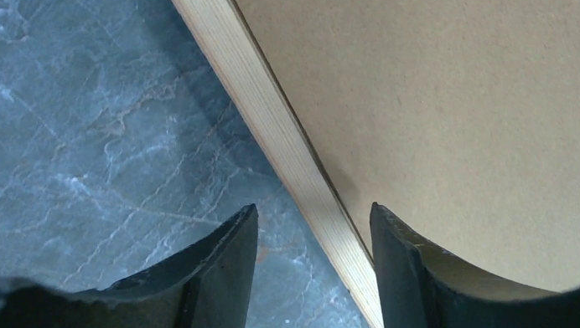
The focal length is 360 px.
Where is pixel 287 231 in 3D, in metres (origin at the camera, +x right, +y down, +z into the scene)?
(-0.001, 0.032, 0.172)

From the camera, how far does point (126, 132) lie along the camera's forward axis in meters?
0.145

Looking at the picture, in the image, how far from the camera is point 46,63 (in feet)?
0.436

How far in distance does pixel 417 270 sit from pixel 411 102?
8.5 centimetres

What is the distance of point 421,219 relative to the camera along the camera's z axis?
168 millimetres

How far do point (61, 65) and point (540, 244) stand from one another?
0.237 m

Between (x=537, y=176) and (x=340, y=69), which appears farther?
(x=537, y=176)

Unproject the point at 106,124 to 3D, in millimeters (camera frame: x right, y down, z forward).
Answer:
(-69, -15, 143)

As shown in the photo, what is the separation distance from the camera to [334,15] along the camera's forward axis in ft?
0.426

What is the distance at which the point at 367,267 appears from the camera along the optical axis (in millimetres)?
162

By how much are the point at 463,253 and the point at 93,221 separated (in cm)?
17.4

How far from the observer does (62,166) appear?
0.146 metres

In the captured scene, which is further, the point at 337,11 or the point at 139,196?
the point at 139,196

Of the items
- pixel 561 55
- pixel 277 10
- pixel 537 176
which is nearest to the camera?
pixel 277 10

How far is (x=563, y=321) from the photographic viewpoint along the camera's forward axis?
0.033m

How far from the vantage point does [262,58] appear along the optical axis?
131mm

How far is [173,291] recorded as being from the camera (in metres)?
0.068

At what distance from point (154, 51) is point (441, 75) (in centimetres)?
11.1

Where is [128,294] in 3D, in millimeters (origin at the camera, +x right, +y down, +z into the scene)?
(-28, 23, 66)

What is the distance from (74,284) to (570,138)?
0.239 metres

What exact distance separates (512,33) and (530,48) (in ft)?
0.039

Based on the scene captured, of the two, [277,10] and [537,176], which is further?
[537,176]

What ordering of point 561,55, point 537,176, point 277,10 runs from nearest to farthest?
point 277,10 < point 561,55 < point 537,176
